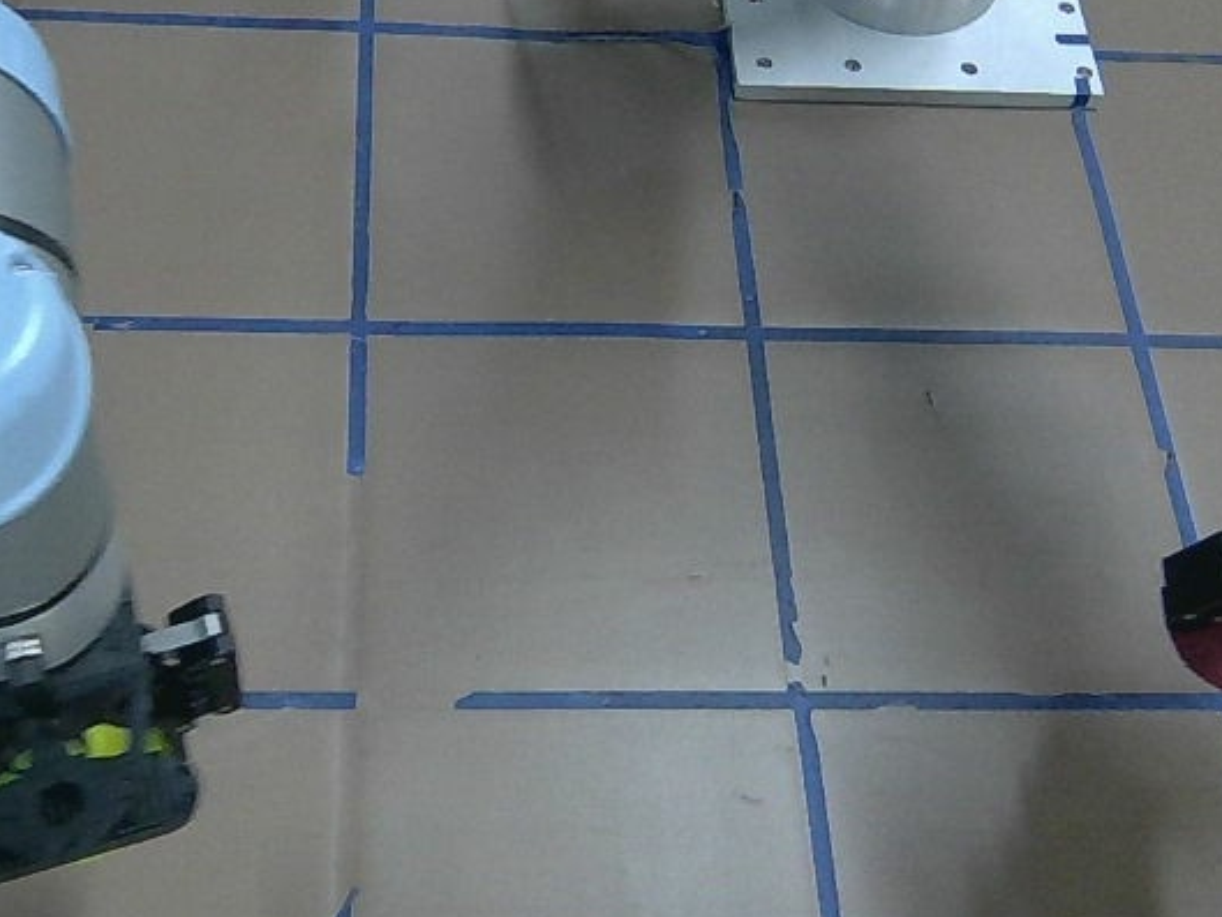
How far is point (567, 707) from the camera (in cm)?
85.8
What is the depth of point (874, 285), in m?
1.007
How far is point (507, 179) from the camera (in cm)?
103.6
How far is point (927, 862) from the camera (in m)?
0.828
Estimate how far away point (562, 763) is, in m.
0.838
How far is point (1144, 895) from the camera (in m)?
0.825
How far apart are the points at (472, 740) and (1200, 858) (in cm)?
38.1
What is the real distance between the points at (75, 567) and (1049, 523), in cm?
62.3
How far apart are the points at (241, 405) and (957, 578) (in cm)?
42.2
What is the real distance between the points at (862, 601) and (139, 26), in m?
0.609
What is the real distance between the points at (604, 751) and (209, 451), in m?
0.286
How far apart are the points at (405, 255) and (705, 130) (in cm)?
22.5
